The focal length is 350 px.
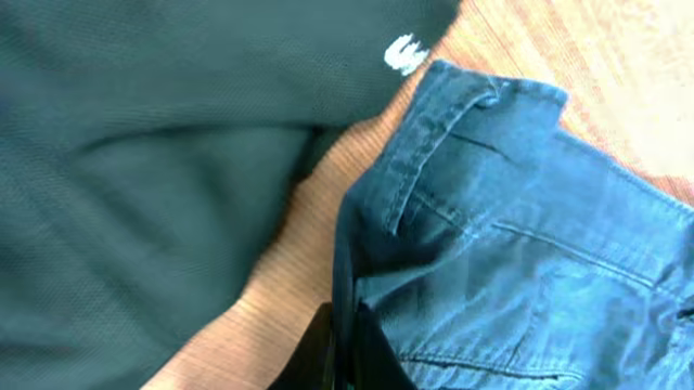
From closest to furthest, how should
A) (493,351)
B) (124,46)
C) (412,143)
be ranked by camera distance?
(124,46) → (412,143) → (493,351)

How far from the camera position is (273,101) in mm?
92

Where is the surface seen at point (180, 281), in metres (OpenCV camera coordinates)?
(-0.045, 0.023, 0.094)

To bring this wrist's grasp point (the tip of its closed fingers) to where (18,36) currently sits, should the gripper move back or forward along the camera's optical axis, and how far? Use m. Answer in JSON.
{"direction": "back", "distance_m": 0.022}

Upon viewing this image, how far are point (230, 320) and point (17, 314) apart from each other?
0.058 m

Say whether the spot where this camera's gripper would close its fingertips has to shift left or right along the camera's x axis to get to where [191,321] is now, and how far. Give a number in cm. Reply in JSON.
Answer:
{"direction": "left", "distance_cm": 4.2}

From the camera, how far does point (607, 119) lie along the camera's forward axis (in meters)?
0.149

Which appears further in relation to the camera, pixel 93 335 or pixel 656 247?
pixel 656 247

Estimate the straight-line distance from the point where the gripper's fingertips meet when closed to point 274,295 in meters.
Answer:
0.041

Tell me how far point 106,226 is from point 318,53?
7.0 cm

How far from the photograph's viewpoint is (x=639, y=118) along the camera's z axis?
154 mm

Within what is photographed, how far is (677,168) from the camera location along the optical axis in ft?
0.564

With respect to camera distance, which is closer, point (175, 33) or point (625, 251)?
point (175, 33)

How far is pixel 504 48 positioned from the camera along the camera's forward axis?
0.125m

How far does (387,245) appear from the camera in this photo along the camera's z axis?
0.120 meters

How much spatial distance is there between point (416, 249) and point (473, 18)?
0.267 feet

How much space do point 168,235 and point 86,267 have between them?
2.0 cm

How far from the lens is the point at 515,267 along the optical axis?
148mm

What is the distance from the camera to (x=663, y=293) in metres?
0.187

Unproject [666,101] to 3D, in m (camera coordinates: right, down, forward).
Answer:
(0.143, -0.042, 0.156)

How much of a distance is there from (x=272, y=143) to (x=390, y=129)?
0.045m

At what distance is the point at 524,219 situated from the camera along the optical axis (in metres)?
0.144

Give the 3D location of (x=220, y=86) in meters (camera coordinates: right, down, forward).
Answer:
(-0.031, -0.027, 0.087)

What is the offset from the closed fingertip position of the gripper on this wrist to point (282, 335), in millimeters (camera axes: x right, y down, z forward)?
(-24, 19, 38)

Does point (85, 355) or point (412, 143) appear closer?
point (85, 355)

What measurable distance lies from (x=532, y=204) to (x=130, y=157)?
142 mm

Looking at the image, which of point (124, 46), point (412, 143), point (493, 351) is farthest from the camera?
point (493, 351)
